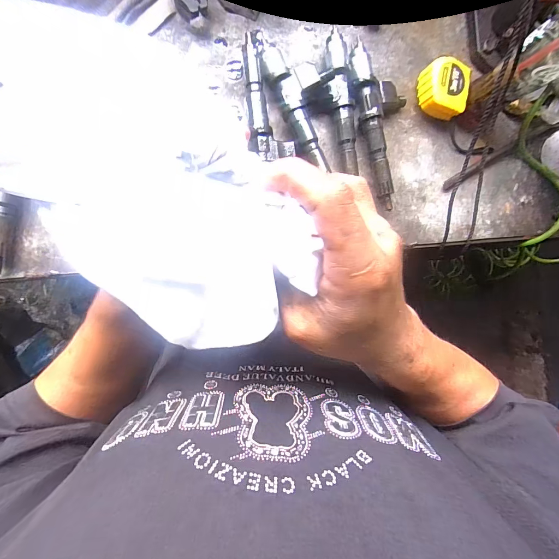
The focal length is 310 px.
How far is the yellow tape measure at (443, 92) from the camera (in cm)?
40.6
